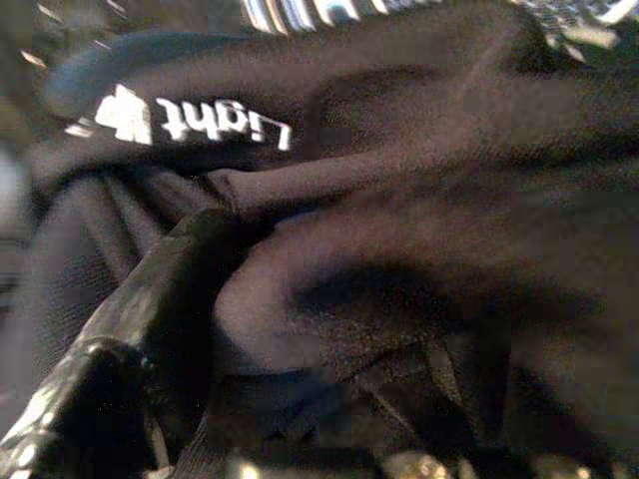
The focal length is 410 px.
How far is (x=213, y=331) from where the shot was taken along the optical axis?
6.9cm

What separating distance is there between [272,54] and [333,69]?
0.013 m

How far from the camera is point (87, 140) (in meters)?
0.087

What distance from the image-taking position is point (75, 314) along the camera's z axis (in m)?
0.081

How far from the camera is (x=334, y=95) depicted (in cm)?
8.1

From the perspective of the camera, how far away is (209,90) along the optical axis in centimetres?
8.3

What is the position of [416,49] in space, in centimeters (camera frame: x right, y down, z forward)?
(1.7, -3.4, 7.3)

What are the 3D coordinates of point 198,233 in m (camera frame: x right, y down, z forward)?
(-0.021, 0.000, 0.070)

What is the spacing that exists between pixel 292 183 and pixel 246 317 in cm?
2.9

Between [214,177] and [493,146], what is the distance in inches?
2.42

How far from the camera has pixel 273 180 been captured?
0.083m

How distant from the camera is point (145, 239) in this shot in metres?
0.095

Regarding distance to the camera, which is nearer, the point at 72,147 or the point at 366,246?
the point at 366,246

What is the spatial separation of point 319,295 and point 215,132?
0.049 meters

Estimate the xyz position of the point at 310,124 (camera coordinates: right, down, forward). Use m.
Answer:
(-0.002, -0.024, 0.086)

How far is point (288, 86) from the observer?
81mm

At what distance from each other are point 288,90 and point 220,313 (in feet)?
0.150

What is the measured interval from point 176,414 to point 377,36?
0.074 meters

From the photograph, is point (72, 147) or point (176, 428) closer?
point (176, 428)

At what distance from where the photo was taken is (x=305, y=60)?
0.259 feet
